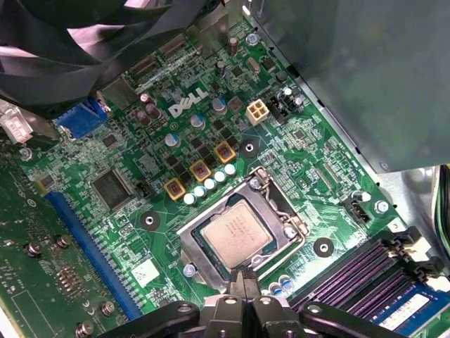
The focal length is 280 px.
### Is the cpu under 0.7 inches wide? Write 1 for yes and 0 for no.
0

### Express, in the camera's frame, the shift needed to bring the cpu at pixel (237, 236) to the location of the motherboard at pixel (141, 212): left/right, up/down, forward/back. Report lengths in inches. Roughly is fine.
left by 2 inches, up by 1 inch, forward by 0 inches

